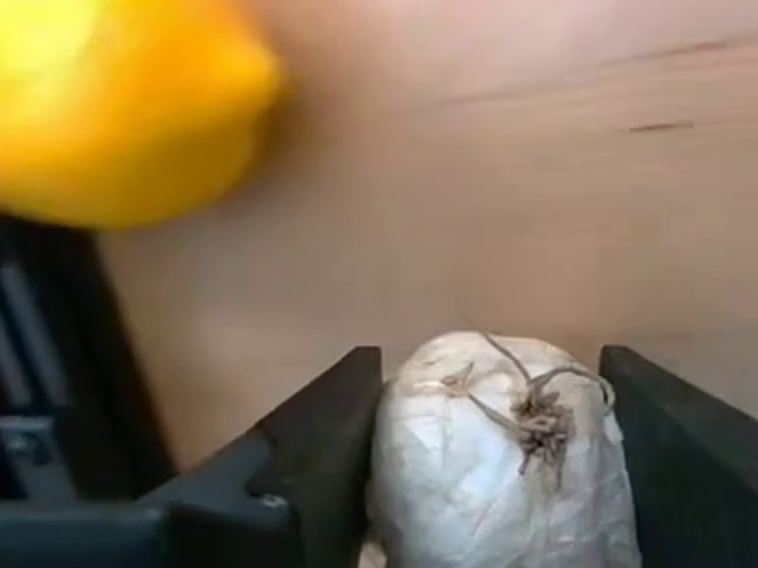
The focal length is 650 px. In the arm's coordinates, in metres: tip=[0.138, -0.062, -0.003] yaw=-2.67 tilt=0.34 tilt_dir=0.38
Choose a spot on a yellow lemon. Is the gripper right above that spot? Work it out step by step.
Yellow lemon: pixel (75, 75)
Where the gripper would land: (472, 375)
Gap right in the picture ~ -0.052 m
Gap up in the picture ~ 0.050 m
Picture right, in the arm's axes = (cos(yaw), sin(yaw)) = (cos(-2.67), sin(-2.67)) = (-0.891, -0.454)
Picture up, in the arm's axes = (-sin(yaw), cos(yaw)) = (0.454, -0.891)
Move = gap right * picture right + gap up * picture up = -0.052 * (-0.891, -0.454) + 0.050 * (0.454, -0.891) = (0.069, -0.021) m
Target = tip + move = (0.138, -0.062) + (0.069, -0.021) = (0.207, -0.083) m
Distance to move = sqrt(0.069**2 + (-0.021)**2) = 0.072 m
Lined up (within 0.02 m)? 0.072 >= 0.02, so no
